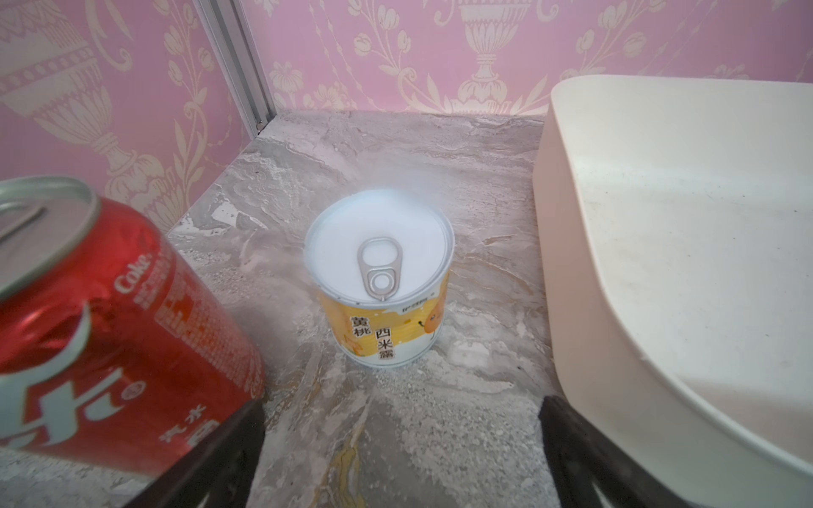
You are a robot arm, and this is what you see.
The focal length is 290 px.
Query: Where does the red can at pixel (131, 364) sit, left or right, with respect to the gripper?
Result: Left
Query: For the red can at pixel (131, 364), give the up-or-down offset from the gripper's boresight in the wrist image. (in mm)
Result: Up: 23 mm
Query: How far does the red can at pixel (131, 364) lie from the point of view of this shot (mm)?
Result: 82 mm
